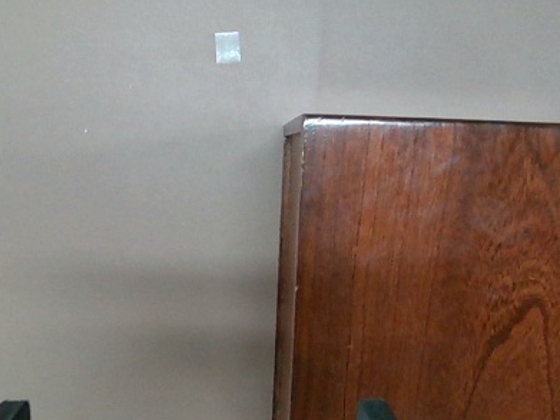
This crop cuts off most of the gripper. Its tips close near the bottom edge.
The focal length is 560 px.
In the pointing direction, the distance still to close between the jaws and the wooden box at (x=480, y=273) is 8 inches.
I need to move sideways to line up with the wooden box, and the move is 7 inches to the right.
